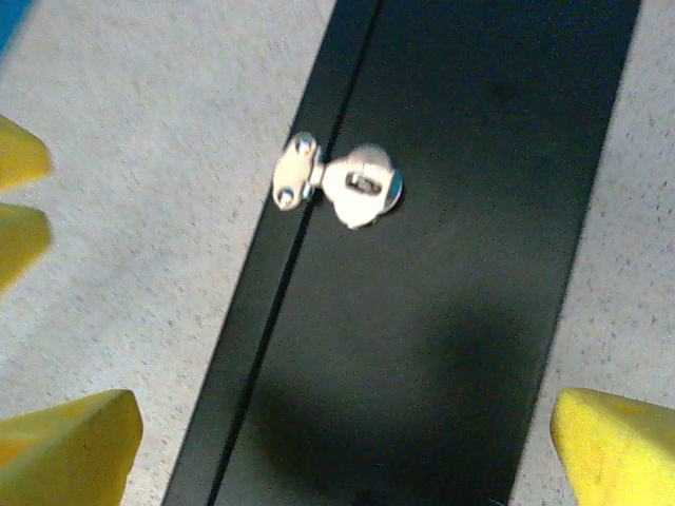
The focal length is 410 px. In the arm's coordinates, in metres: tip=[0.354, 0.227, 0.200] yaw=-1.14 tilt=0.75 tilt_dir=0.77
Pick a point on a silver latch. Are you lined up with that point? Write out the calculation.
Silver latch: at (340, 186)
Spot straight below the gripper: (362, 403)
Error right in the picture ≈ -0.005 m
Error up in the picture ≈ 0.059 m
Picture right, in the arm's axes = (cos(yaw), sin(yaw)) = (cos(-1.14), sin(-1.14)) = (0.418, -0.909)
Picture up, in the arm's axes = (-sin(yaw), cos(yaw)) = (0.909, 0.418)
Move = error right × picture right + error up × picture up = -0.005 × (0.418, -0.909) + 0.059 × (0.909, 0.418) = (0.052, 0.029) m
New position = tip + move = (0.354, 0.227) + (0.052, 0.029) = (0.406, 0.256) m
Distance to move = √(0.052² + 0.029²) = 0.060 m
Lined up (within 0.02 m)? 0.060 ≥ 0.02, so no
